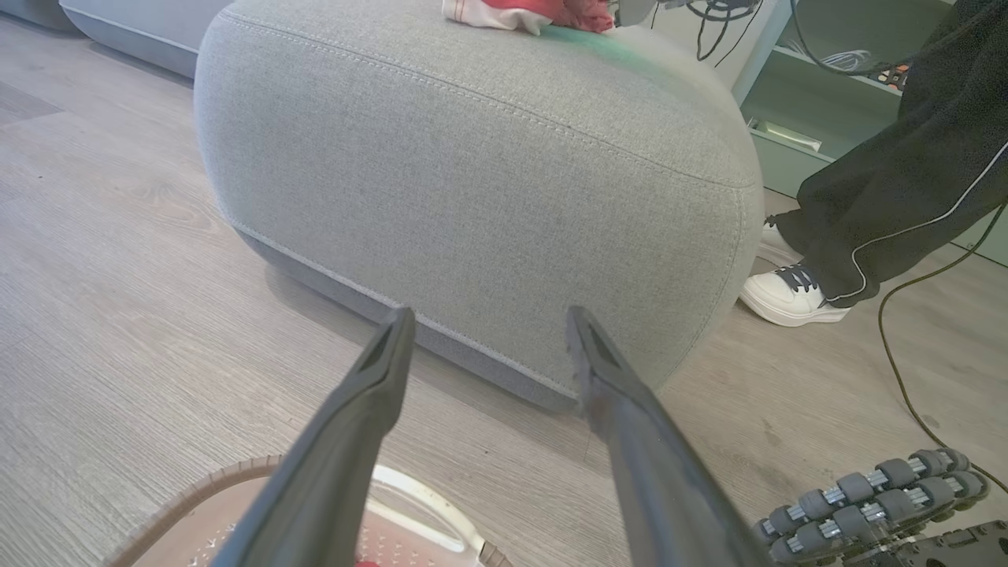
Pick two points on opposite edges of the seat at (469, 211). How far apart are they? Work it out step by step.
Actual size ~ 32.3 cm
Endpoints: (450, 361), (494, 31)
Apparent size = sqrt((494 - 450)**2 + (361 - 31)**2) = 333 px
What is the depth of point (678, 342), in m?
0.314
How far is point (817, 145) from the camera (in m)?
1.372
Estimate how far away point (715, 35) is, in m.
1.383
